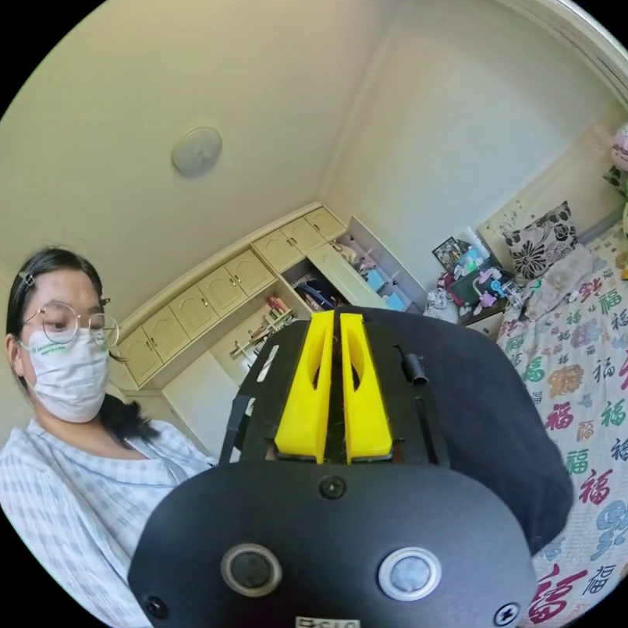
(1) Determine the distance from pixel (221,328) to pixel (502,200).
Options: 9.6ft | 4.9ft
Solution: 9.6ft
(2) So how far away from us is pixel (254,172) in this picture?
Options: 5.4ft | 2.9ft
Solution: 5.4ft
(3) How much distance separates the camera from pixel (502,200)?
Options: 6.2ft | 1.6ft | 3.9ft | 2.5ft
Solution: 3.9ft
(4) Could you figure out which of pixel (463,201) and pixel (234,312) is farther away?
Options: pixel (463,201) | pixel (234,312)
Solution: pixel (234,312)
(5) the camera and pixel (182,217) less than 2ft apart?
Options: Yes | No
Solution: No
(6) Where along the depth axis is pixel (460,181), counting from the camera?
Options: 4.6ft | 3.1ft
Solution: 4.6ft
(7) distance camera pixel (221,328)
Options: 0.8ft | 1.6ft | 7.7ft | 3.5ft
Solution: 7.7ft
